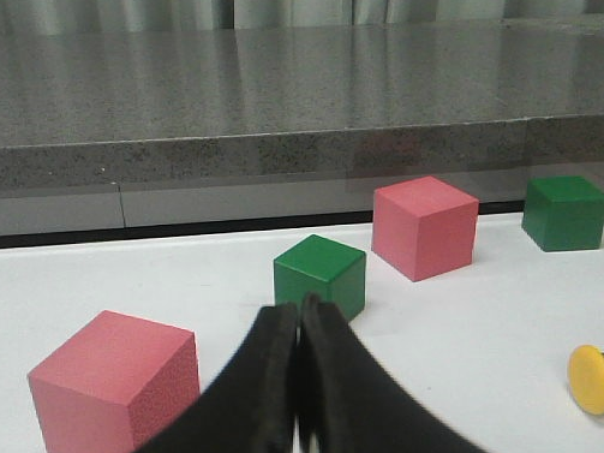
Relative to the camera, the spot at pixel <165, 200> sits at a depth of 53 cm.
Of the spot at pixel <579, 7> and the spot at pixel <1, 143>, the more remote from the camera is the spot at pixel <579, 7>.
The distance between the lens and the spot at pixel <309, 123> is 53 cm.
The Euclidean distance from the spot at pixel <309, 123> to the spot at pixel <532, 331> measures 25 cm.
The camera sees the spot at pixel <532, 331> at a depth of 41 cm.
